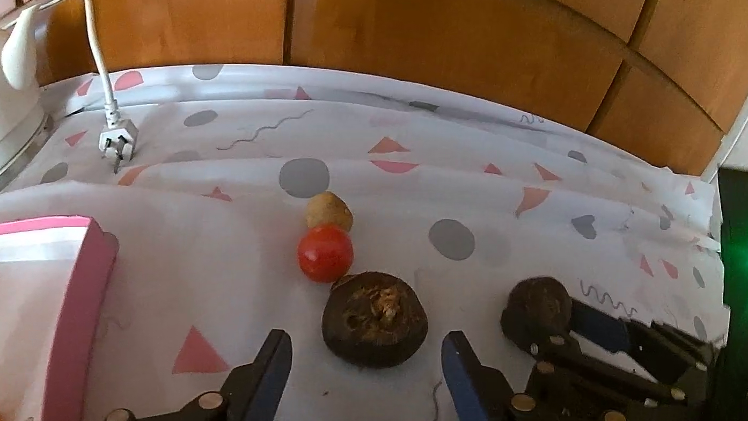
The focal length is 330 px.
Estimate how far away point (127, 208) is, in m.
0.159
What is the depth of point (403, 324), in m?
0.138
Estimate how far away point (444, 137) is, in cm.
26.8
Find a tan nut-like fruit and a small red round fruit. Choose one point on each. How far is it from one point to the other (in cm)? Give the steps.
Tan nut-like fruit: pixel (329, 211), depth ≈ 17.0 cm
Small red round fruit: pixel (325, 254), depth ≈ 15.5 cm
Offset in the image plane ≈ 2.2 cm
Depth offset = 17.0 - 15.5 = 1.5 cm
Total distance = √(offset in the image plane² + depth offset²) = √(2.2² + 1.5²) = 2.7 cm
